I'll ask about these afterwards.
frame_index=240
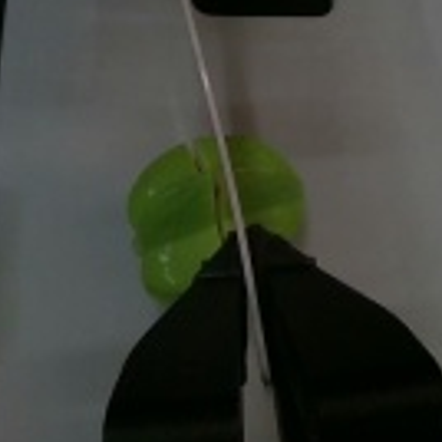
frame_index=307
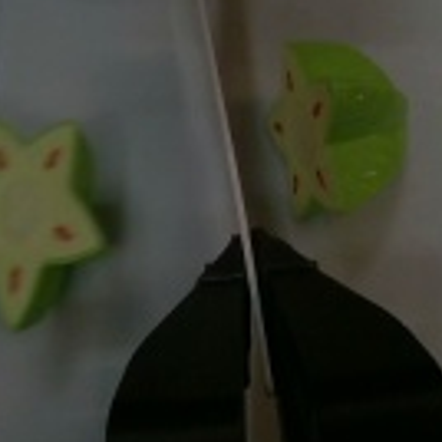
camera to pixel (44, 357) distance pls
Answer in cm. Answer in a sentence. Seen from the camera, pixel (44, 357) lies at a depth of 18.2 cm.
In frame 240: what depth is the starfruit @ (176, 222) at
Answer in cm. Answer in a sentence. The starfruit @ (176, 222) appears at a camera distance of 20.6 cm.
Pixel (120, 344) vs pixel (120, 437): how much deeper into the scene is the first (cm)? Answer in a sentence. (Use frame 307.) The depth of pixel (120, 344) exceeds that of pixel (120, 437) by 11.2 cm.
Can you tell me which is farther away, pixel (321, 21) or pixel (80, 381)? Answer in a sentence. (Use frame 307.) For pixel (321, 21) versus pixel (80, 381), the deeper object is pixel (321, 21).
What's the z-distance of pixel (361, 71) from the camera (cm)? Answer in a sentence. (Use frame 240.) Relative to the camera, pixel (361, 71) sits at a depth of 28.2 cm.
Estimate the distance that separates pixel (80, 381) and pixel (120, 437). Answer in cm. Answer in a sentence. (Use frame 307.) The segment joining pixel (80, 381) and pixel (120, 437) has a length of 11.5 cm.
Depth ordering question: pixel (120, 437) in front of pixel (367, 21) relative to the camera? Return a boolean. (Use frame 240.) true
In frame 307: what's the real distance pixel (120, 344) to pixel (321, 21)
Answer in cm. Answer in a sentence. The segment joining pixel (120, 344) and pixel (321, 21) has a length of 12.8 cm.
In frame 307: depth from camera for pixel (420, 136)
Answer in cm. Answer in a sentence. The distance from the camera to pixel (420, 136) is 20.9 cm.
